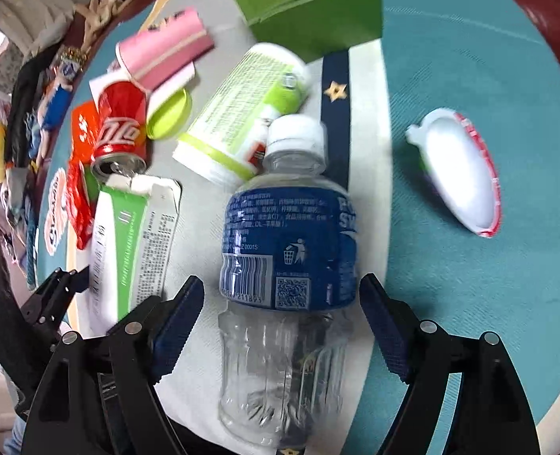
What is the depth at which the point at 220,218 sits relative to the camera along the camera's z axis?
16.5 cm

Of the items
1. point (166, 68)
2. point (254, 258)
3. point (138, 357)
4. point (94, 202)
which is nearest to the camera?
point (138, 357)

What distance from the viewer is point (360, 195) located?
13.5 cm

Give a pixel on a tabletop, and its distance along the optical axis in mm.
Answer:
(464, 277), 107 mm

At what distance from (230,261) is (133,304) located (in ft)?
0.376

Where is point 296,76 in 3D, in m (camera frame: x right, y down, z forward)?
(0.010, -0.088, 0.123)

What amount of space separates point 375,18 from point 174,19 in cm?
17.4

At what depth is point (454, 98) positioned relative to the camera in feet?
0.379

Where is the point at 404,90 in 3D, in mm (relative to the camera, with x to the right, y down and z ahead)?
(84, -91, 129)

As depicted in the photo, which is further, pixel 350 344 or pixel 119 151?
pixel 119 151

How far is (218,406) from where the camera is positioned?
0.150 metres

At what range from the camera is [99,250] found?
16.2 cm

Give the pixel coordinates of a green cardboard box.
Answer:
(310, 4)

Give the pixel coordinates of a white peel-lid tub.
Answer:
(460, 174)

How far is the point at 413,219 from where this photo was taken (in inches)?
4.81

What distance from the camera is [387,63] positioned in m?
0.135

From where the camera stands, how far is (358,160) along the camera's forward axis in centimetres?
13.7

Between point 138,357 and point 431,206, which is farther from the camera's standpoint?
point 431,206

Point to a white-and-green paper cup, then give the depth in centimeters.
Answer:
(242,115), 11.9 centimeters

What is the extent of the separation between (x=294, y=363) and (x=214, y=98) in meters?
0.137

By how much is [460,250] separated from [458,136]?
6.3cm
